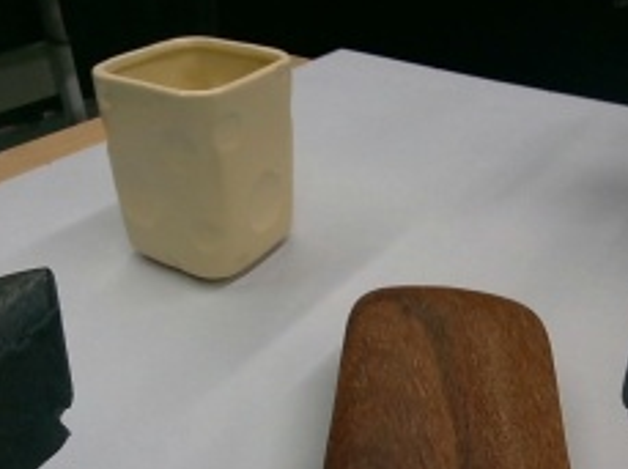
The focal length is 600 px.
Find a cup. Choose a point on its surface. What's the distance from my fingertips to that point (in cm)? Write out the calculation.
Where the fingertips would meet: pixel (361, 349), depth: about 11.2 cm
Cup: pixel (193, 141), depth: about 27.9 cm
Ahead = object depth - fingertip depth = 27.9 - 11.2 = 16.7 cm
Right of the fingertips: about -6.3 cm
Down from the fingertips: about -8.8 cm
Total distance = sqrt(ahead^2 + right^2 + down^2) = sqrt(16.7^2 + (-6.3)^2 + (-8.8)^2) = 19.9 cm
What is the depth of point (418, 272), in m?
0.345
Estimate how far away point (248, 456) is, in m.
0.242
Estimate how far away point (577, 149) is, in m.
0.476
